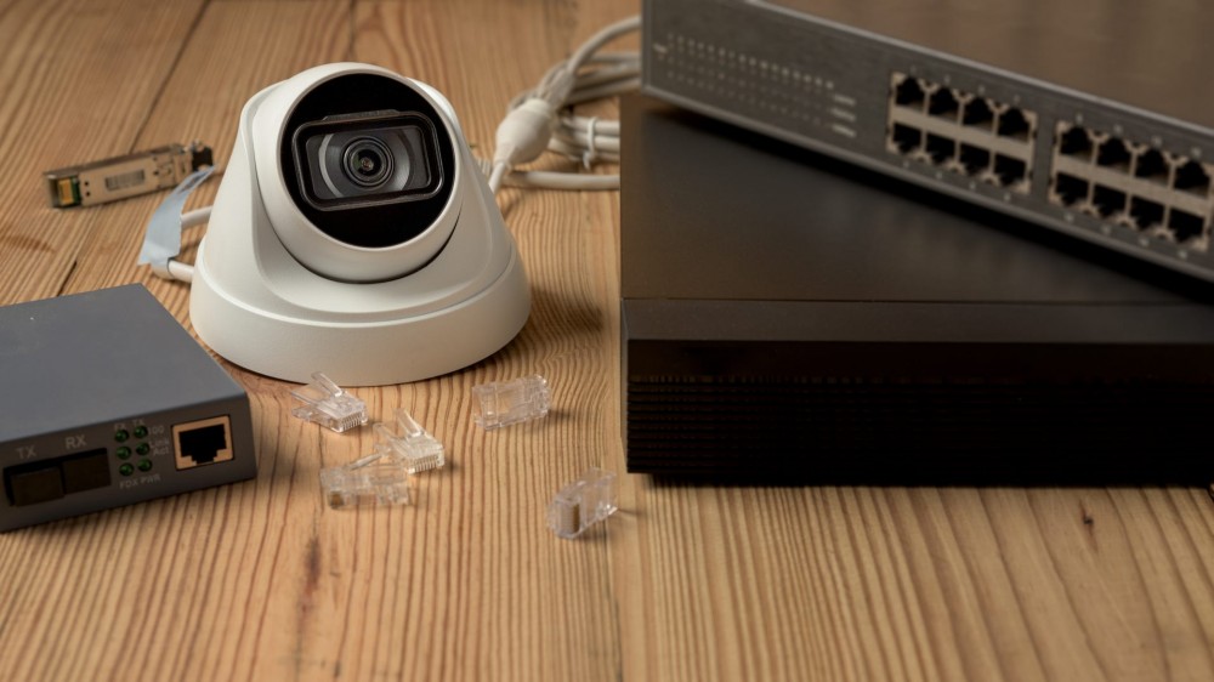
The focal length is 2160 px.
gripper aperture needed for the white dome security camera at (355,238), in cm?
11.1 cm
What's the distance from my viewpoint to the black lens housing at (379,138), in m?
0.704 m
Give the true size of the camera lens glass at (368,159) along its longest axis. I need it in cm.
4.7 cm
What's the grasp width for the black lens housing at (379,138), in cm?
5.9 cm
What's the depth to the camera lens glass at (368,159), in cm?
70.2 cm
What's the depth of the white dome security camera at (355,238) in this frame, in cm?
70.1 cm
